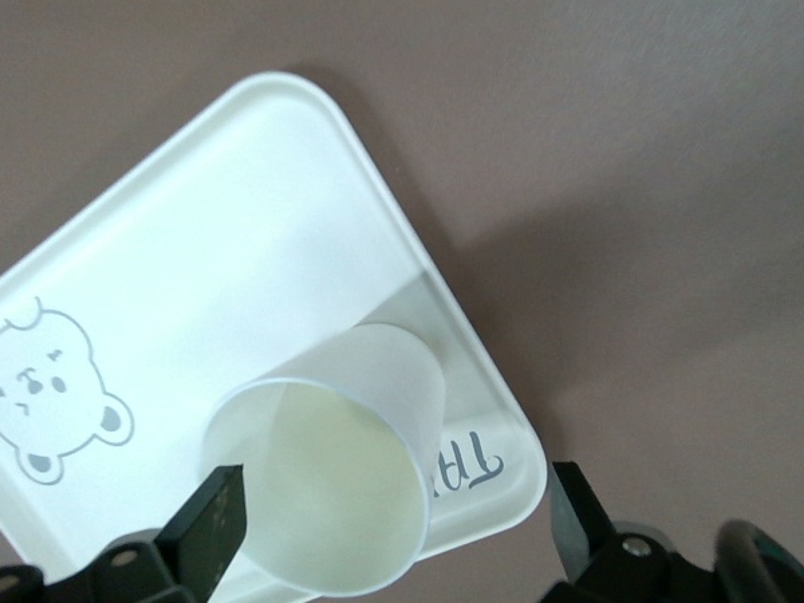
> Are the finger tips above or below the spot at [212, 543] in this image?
above
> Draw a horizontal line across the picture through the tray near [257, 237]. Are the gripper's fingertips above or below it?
below
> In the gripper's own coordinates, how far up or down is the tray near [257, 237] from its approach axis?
up by 7.2 centimetres
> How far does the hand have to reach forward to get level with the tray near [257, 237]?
7.5 centimetres
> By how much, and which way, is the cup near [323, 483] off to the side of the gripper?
left by 3.0 centimetres
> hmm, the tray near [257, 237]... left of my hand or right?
left
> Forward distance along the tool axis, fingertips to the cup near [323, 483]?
3.0 centimetres
